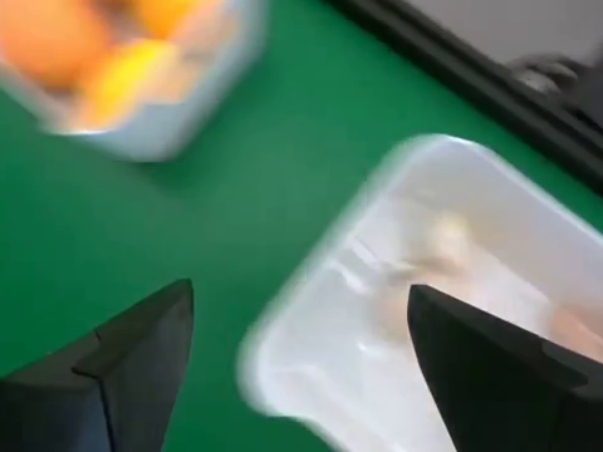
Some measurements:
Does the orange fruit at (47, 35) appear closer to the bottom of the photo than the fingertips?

no

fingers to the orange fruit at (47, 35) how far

around 8.0 in

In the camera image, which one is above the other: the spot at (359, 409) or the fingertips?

the fingertips

